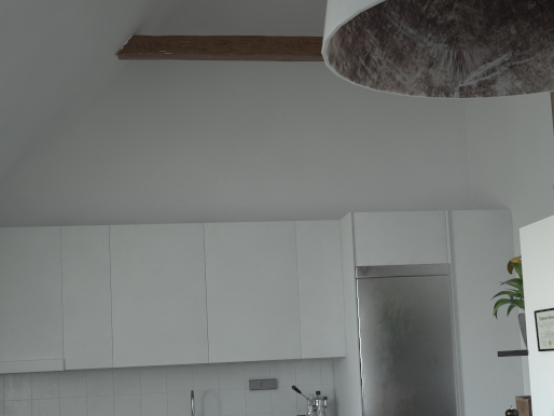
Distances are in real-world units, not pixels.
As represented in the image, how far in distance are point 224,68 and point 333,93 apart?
0.80 metres

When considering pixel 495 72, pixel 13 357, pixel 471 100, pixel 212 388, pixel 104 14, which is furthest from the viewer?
pixel 471 100

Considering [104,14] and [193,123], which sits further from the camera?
[193,123]

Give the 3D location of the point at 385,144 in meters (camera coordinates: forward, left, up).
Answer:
(6.95, -0.79, 0.45)

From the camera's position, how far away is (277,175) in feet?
22.3

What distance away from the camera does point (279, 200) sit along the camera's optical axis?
678 centimetres

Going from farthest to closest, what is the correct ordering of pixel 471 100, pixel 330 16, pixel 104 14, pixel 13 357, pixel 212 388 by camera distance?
pixel 471 100
pixel 212 388
pixel 13 357
pixel 104 14
pixel 330 16

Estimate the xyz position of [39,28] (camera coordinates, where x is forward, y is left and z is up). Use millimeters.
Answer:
(4788, 1161, 874)

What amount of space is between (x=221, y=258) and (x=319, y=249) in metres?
0.65

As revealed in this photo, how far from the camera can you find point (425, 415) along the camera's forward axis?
19.2 feet

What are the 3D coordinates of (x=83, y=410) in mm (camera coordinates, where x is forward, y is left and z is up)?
(6352, 1291, -1350)

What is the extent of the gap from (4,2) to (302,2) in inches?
127

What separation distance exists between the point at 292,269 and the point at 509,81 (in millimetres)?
4304

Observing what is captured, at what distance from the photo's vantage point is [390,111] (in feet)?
23.0

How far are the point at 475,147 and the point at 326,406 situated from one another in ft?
7.04

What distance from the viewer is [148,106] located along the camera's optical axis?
677cm

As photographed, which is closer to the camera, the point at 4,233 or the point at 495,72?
the point at 495,72

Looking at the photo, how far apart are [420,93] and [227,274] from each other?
4.29m

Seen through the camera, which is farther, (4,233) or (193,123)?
(193,123)

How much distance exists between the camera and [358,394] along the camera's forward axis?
19.3 feet

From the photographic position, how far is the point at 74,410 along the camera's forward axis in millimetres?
6345

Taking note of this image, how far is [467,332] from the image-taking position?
237 inches

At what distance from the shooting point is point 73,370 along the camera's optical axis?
21.0ft
